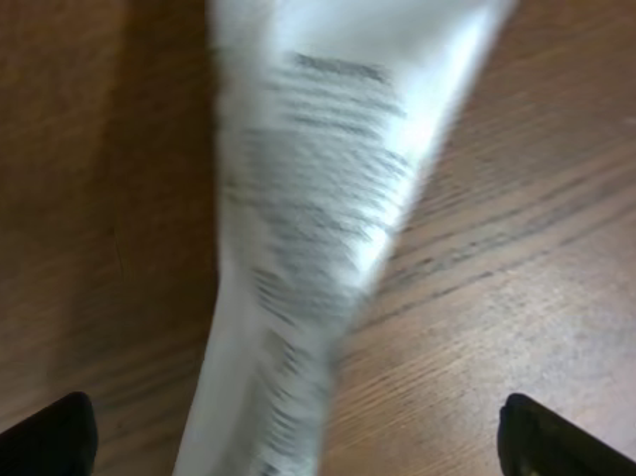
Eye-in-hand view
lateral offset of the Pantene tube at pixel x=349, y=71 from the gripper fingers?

1.6 cm to the right.

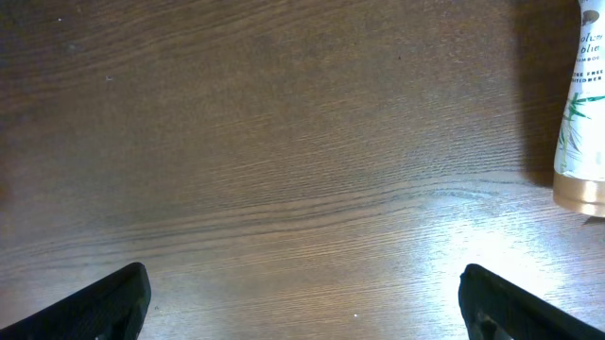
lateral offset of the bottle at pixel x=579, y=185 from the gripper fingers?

19.1 cm to the right.

